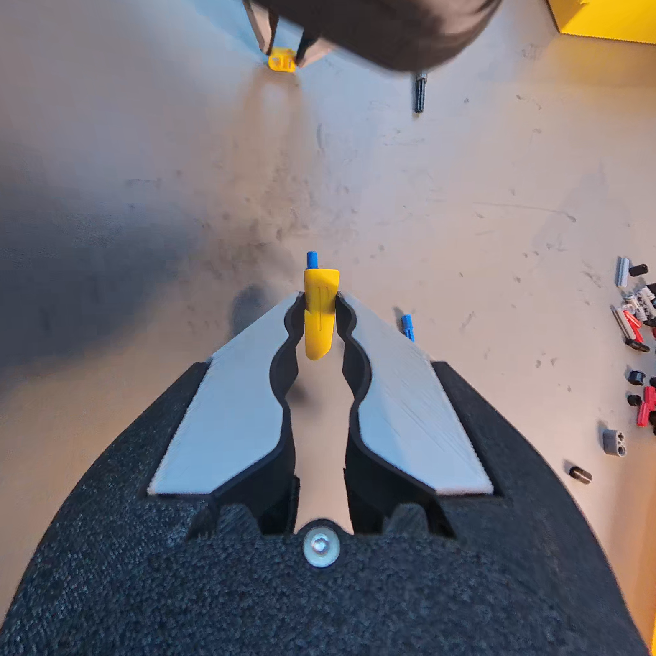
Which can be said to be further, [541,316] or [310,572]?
[541,316]

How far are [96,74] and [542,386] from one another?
11.41 inches

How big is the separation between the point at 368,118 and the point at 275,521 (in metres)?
0.223

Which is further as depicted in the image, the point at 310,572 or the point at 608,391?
the point at 608,391

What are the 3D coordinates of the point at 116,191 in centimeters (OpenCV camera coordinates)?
(-9.6, -6.2, 15.2)

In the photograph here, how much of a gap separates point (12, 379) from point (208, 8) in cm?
21.0

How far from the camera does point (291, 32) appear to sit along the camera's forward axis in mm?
193

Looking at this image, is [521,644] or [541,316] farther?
[541,316]

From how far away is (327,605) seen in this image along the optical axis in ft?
0.149

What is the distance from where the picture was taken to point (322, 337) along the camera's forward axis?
0.463ft

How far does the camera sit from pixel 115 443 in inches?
2.82

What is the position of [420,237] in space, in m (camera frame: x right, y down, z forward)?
(0.055, -0.054, 0.199)

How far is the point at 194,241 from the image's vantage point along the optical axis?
0.158 m

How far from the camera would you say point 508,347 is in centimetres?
20.3

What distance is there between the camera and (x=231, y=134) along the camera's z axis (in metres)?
0.174

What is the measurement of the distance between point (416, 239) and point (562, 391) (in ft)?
0.429

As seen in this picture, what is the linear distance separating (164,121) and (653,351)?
1.124 ft

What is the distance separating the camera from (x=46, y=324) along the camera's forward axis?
0.134 metres

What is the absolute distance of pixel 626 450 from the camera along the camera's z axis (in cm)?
20.6

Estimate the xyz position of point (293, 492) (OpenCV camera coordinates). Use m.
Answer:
(-0.015, 0.073, 0.150)

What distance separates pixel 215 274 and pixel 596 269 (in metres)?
0.258
